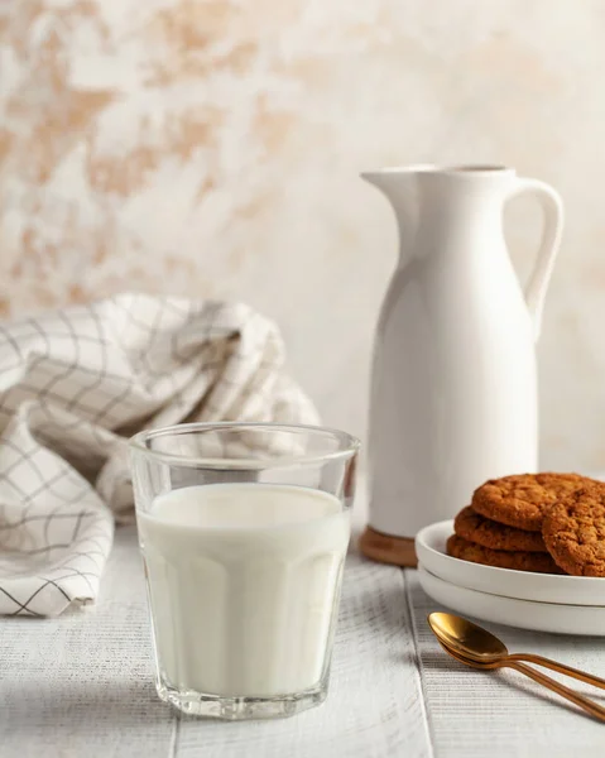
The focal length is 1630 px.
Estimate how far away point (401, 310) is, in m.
0.81
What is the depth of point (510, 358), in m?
0.80
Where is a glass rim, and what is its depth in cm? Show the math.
Position in the image: (244, 464)
Endpoints: (128, 444), (360, 444)
Size in the image = 360 − 128 = 232 px
True size ≈ 8.9 cm
Depth = focal length × true size / size in the image = 1630 × 8.9 / 232 = 62.5 cm
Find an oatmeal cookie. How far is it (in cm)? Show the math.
Position in the image: (526, 497)
Endpoints: (473, 508), (604, 484)
Size in the image = √((604 − 473)² + (508 − 484)²) = 133 px
True size ≈ 5.8 cm
Depth = focal length × true size / size in the image = 1630 × 5.8 / 133 = 71.1 cm
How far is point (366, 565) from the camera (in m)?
0.80
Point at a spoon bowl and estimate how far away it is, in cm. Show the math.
Position in the image: (466, 638)
Endpoints: (428, 618), (504, 656)
Size in the image = √((504 − 428)² + (656 − 618)²) = 85 px
True size ≈ 3.5 cm
Depth = focal length × true size / size in the image = 1630 × 3.5 / 85 = 67.1 cm
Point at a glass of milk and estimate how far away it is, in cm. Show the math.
Position in the image: (243, 560)
Endpoints: (243, 423), (243, 716)
Size in the image = 716 − 423 = 293 px
True size ≈ 11.0 cm
Depth = focal length × true size / size in the image = 1630 × 11.0 / 293 = 61.2 cm
